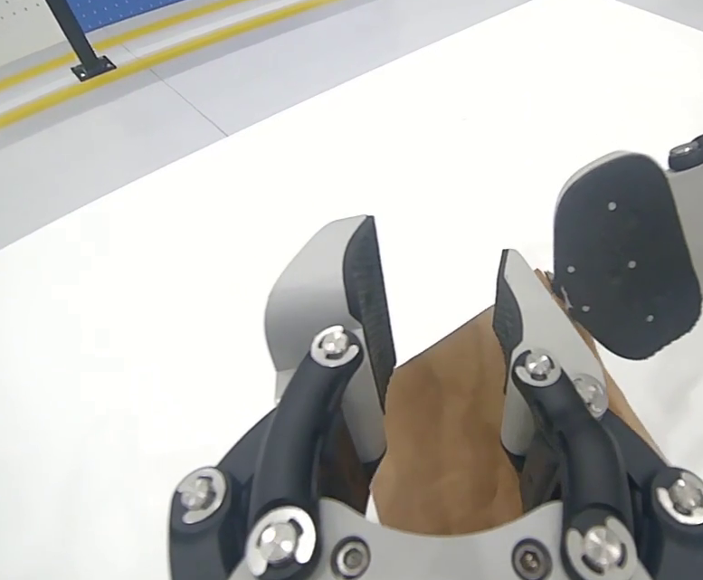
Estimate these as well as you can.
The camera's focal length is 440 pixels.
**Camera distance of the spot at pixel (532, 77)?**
about 40.2 cm

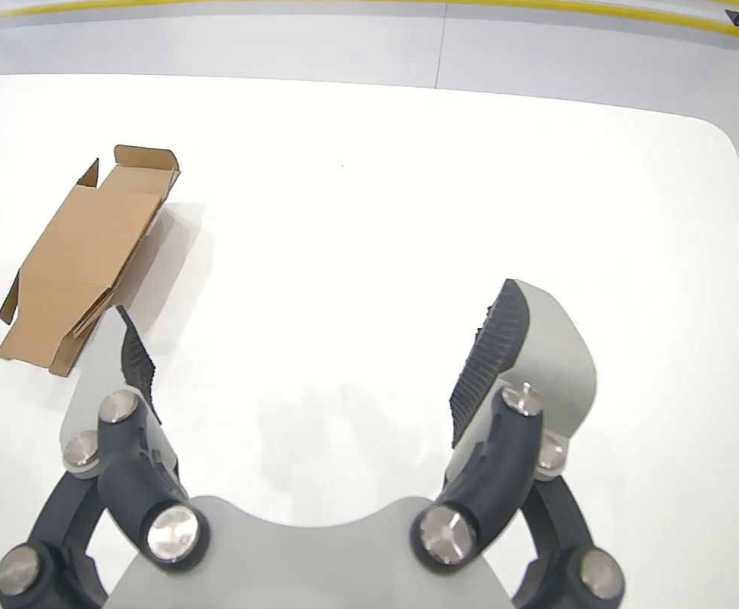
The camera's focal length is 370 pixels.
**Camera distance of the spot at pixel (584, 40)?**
about 142.9 cm

